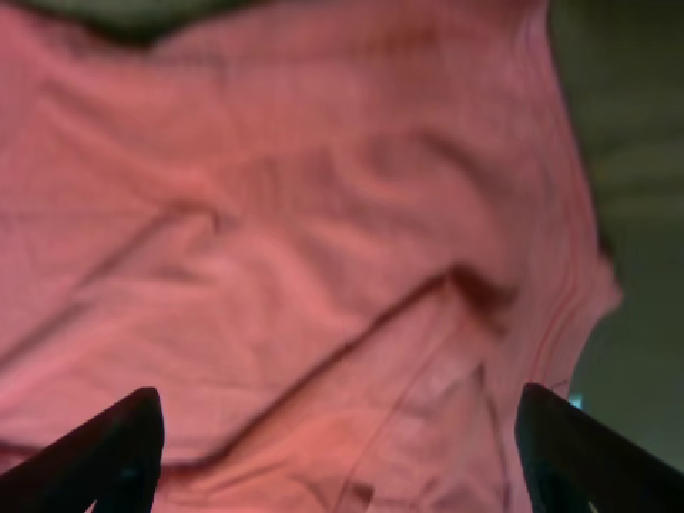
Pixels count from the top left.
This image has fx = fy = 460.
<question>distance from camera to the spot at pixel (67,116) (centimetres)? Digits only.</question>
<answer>23.1</answer>
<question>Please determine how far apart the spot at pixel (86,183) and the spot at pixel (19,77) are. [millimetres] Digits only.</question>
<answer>59</answer>
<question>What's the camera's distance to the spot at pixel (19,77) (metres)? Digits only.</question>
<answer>0.227</answer>
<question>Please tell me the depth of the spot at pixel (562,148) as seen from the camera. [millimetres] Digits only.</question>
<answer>214</answer>
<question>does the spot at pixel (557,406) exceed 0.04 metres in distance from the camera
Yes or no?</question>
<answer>Yes.</answer>
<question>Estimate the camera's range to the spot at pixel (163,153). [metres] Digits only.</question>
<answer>0.233</answer>
